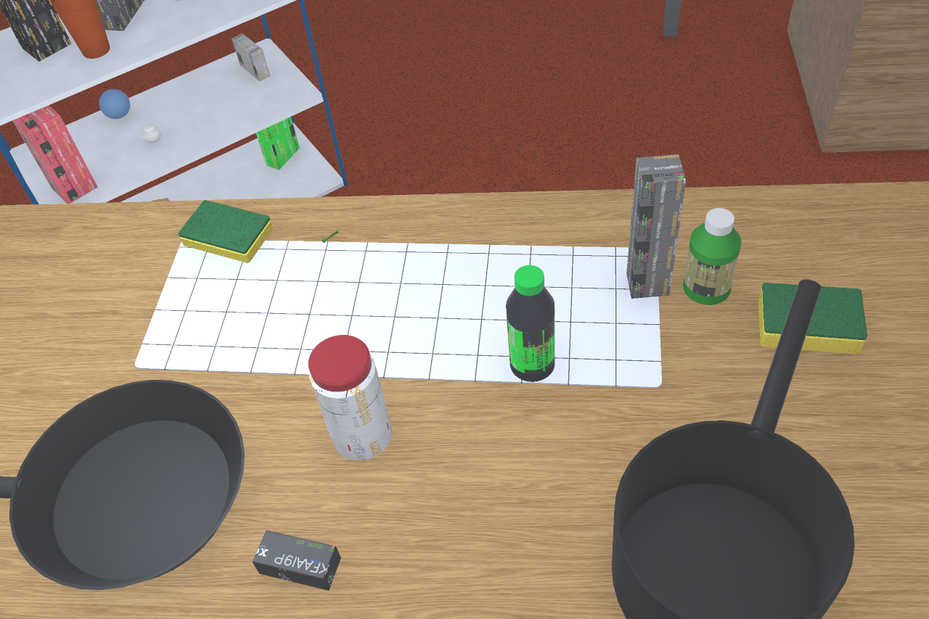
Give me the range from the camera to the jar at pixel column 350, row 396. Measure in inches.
~35.6in
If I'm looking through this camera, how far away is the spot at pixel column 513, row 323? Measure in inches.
~38.5in
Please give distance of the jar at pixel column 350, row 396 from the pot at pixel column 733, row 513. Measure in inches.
~15.5in
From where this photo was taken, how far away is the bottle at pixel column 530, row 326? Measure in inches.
~38.1in
